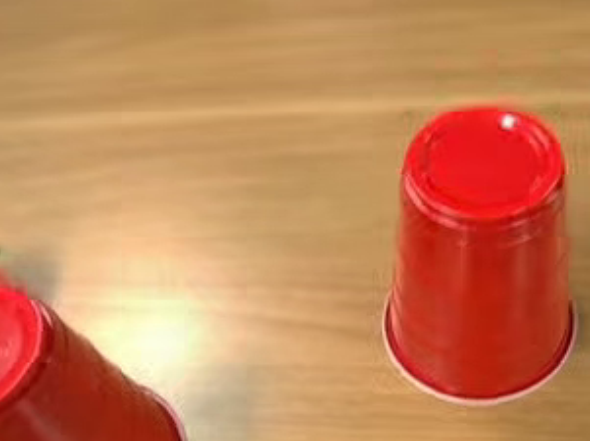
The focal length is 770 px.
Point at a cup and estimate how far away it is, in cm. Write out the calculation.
Location: (479, 326)
Edge pixels: (479, 108), (479, 402)
Size in pixels = 402 - 108 = 294 px
Physical size ≈ 13.6 cm
Distance from the camera = focal length · physical size / size in pixels = 770 · 13.6 / 294 = 35.6 cm
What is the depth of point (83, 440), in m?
0.299
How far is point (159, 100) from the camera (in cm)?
50.7
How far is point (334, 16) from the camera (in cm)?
53.4
